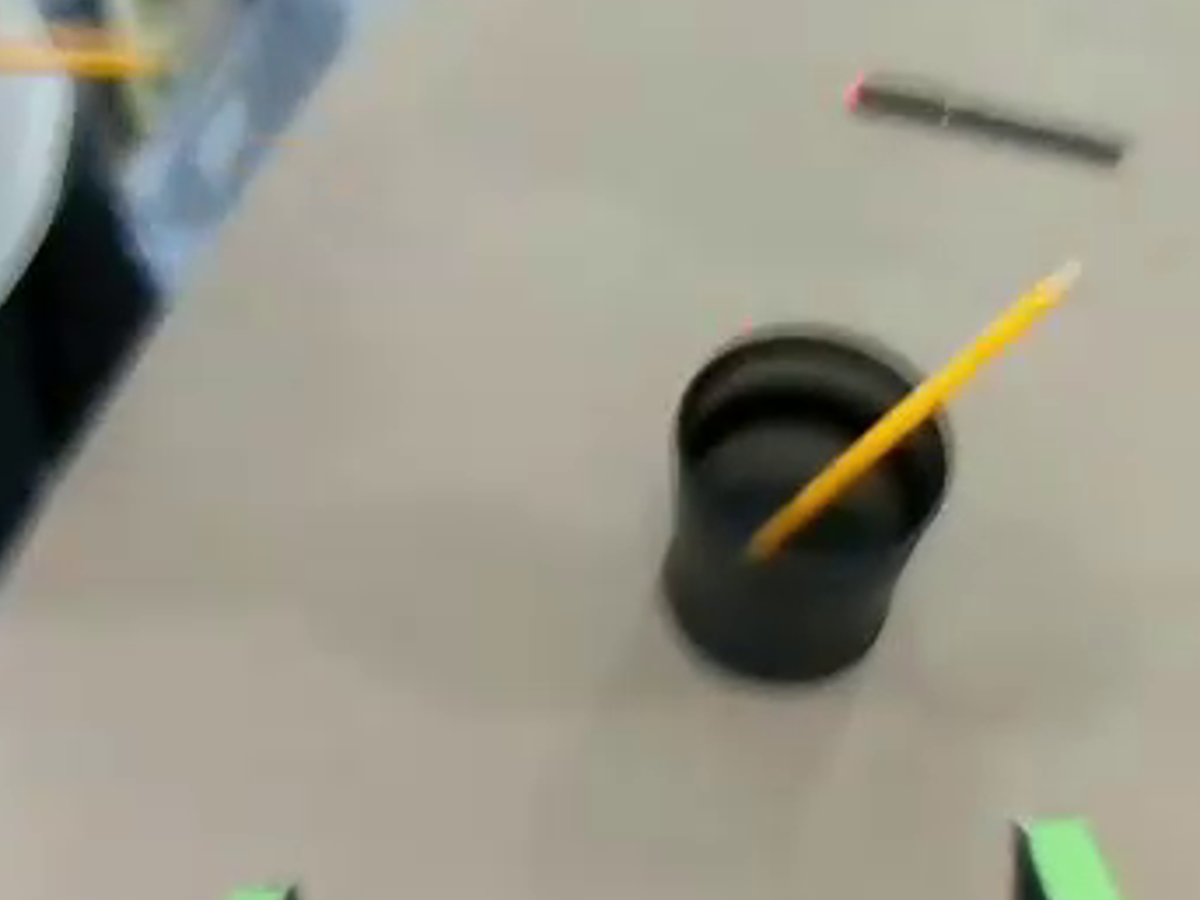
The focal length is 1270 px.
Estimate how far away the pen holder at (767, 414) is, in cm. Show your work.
Physical size ≈ 11.6 cm
Edges: (791, 679), (822, 334)
Size in pixels = √((822 - 791)² + (679 - 334)²) = 346 px
Depth = focal length × physical size / size in pixels = 1270 × 11.6 / 346 = 42.6 cm
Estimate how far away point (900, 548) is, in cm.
35.7
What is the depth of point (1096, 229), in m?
0.538
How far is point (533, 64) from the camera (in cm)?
57.9
